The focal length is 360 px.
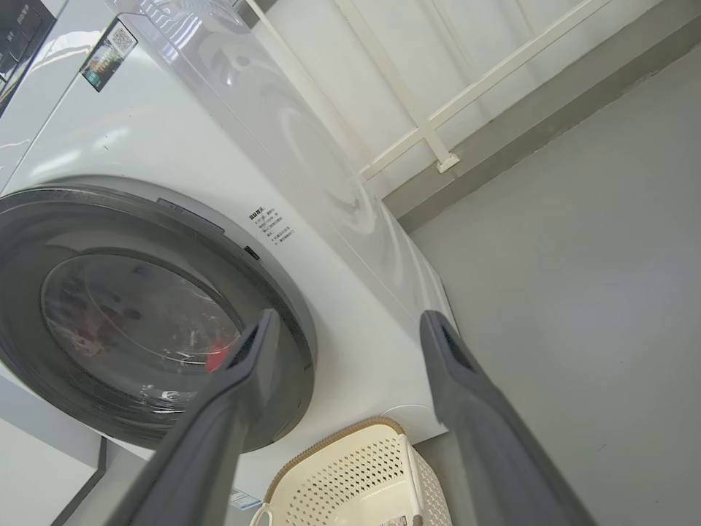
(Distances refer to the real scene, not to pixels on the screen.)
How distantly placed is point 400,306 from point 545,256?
16.33 inches

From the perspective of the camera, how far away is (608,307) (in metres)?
0.57

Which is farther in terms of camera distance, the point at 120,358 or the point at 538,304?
the point at 538,304

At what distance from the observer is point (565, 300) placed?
2.064 feet

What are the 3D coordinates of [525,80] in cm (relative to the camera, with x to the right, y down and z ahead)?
(55.0, -57.4, 111.9)

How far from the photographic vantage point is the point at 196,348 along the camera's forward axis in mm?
610

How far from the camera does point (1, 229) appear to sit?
362 millimetres

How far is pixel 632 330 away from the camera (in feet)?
1.70

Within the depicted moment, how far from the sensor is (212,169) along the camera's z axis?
0.36 m

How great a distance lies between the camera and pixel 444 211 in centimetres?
112.3

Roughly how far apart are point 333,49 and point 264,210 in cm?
84.0

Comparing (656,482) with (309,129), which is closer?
(656,482)

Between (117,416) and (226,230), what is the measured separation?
40.5 centimetres

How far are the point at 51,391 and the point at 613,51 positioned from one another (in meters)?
1.49

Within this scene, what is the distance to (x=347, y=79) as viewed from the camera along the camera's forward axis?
1.05 m

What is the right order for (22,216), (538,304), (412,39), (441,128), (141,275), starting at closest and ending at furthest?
(22,216) → (141,275) → (538,304) → (412,39) → (441,128)

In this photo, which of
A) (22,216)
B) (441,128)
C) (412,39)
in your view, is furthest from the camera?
(441,128)

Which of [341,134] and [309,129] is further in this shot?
[341,134]

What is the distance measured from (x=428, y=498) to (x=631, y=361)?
334 millimetres

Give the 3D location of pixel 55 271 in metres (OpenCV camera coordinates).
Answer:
(-0.380, 0.011, 0.434)

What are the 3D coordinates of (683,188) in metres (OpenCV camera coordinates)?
(0.584, -0.131, 0.621)

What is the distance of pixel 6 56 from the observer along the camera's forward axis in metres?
0.31

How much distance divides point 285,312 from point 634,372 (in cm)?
47.3
